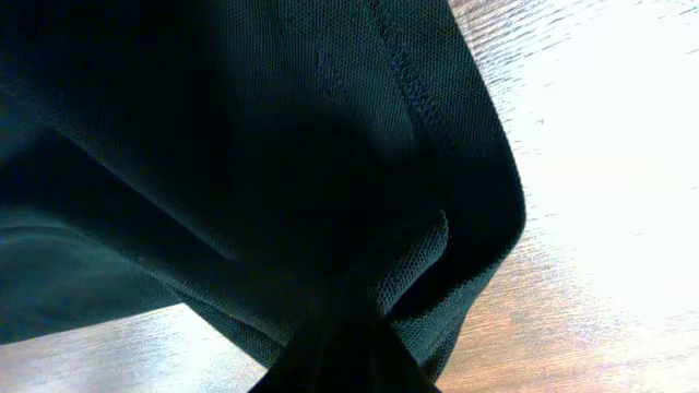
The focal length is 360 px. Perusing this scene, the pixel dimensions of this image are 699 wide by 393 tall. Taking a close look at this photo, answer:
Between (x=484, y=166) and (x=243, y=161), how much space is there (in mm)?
79

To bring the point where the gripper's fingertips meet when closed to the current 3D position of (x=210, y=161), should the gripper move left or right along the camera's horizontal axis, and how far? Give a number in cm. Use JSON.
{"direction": "left", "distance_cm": 4.6}

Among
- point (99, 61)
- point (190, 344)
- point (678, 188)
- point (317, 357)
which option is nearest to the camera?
point (317, 357)

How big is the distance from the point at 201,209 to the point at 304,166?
0.137 feet

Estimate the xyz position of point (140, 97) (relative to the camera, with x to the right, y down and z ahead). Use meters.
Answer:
(-0.063, -0.030, 0.108)

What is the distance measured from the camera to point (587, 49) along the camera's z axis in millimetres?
99

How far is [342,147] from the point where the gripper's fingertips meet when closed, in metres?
0.053

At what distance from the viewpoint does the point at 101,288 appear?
185 millimetres

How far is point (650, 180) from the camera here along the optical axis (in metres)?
0.123

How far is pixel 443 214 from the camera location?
11.8 centimetres

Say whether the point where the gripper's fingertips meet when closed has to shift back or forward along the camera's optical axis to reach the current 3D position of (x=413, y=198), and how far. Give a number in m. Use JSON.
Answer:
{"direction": "forward", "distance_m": 0.023}

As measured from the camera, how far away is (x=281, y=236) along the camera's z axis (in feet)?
0.426

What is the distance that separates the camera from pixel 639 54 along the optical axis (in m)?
0.098

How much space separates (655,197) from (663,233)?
2.1 cm

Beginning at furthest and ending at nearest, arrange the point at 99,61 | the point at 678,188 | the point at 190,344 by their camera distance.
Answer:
1. the point at 190,344
2. the point at 678,188
3. the point at 99,61

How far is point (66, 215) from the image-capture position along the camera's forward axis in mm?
140

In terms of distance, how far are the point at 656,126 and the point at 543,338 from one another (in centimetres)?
12.4

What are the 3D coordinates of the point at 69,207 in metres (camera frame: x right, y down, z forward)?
(-0.109, 0.005, 0.138)

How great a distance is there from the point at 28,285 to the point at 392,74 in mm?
217

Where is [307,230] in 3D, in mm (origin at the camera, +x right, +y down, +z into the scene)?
(-14, 13, 128)

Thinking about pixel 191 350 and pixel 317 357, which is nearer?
pixel 317 357

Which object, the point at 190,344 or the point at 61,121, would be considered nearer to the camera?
the point at 61,121

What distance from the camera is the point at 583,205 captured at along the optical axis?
131 millimetres

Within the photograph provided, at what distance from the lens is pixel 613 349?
0.188 m

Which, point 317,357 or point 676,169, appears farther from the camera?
point 676,169

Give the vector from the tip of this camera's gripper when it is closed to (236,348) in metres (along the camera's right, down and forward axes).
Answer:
(-0.066, 0.059, 0.119)

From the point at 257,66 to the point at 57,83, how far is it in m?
0.061
